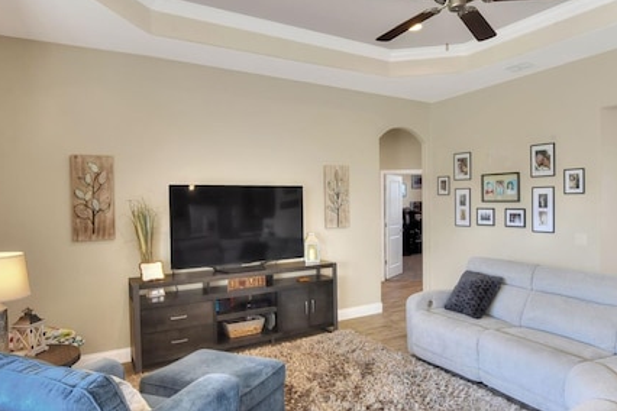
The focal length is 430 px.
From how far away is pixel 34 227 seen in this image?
13.2 ft

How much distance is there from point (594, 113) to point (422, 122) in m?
2.40

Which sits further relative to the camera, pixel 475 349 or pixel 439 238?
pixel 439 238

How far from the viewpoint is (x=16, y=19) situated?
3.57m

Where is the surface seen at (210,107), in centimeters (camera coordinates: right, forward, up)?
(-99, 471, 102)

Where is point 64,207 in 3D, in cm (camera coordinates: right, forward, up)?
(-211, 412, -2)

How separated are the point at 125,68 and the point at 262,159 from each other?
5.14 feet

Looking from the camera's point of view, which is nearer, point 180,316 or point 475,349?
point 475,349

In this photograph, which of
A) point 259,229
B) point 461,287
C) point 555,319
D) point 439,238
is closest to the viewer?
point 555,319

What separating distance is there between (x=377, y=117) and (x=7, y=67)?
3.79 metres

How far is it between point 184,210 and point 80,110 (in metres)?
1.24

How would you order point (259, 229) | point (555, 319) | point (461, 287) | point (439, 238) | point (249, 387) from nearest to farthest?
point (249, 387), point (555, 319), point (461, 287), point (259, 229), point (439, 238)

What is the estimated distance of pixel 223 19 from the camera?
13.3 ft

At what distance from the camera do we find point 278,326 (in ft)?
15.2

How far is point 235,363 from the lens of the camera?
285cm

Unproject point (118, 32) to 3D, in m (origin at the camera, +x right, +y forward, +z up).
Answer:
(-1.53, 3.80, 1.42)

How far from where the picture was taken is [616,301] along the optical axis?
2.93 meters

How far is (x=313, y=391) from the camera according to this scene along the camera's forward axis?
10.9 ft

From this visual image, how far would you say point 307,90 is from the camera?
5.21 meters

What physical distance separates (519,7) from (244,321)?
12.9ft

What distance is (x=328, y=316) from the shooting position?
4.89m

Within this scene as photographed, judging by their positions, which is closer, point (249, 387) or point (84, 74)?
point (249, 387)

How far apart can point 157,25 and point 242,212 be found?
1885 mm
